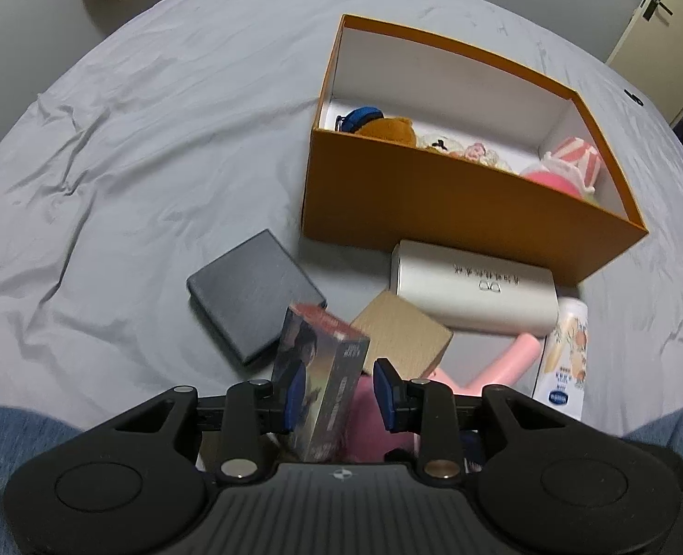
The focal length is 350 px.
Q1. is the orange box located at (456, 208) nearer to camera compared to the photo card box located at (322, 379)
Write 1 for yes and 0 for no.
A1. 0

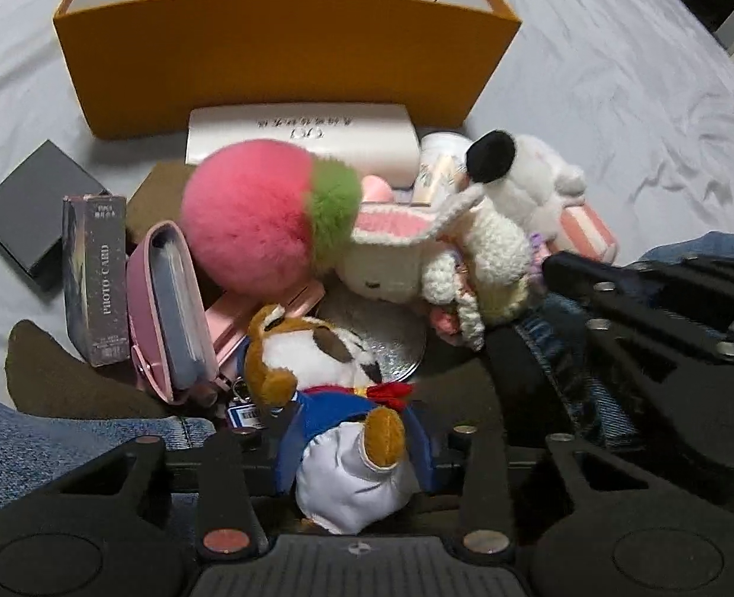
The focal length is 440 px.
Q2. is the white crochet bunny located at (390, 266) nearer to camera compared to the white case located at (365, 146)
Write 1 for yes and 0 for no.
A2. 1

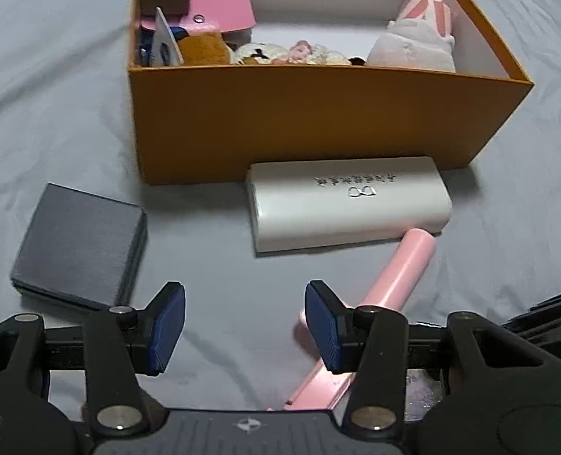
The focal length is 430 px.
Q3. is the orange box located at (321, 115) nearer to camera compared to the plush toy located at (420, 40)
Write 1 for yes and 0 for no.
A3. 1

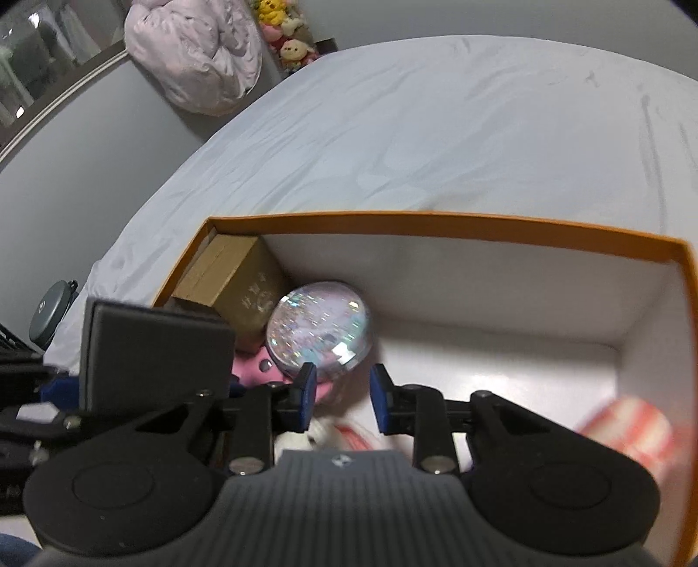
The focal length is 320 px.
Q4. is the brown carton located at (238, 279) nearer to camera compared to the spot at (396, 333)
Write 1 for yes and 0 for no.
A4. 1

